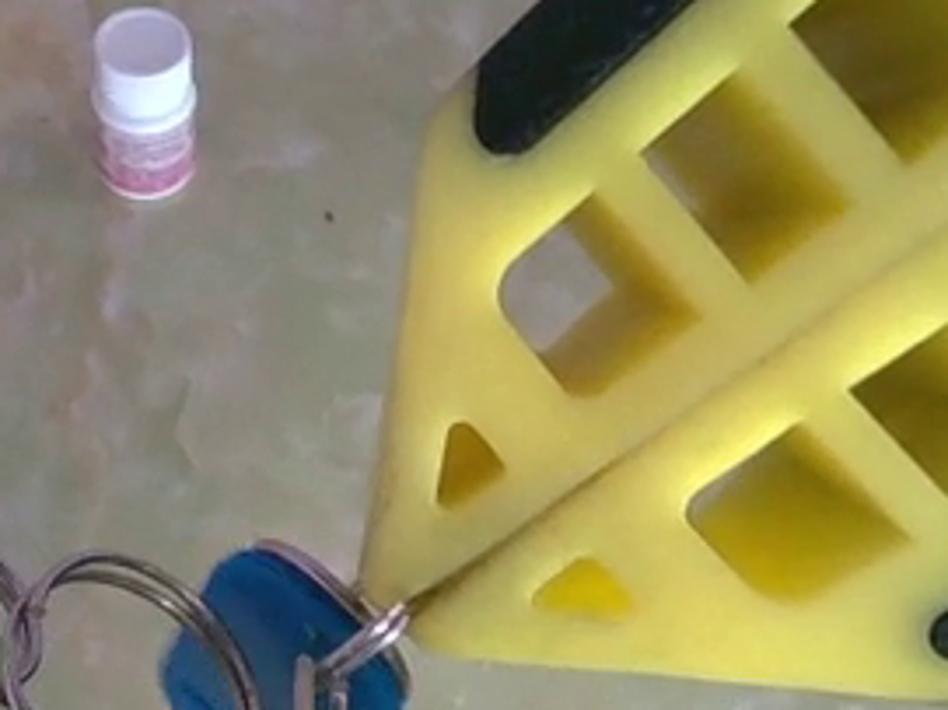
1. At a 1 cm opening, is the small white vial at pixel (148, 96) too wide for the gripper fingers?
Yes
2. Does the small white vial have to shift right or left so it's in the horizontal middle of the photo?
right
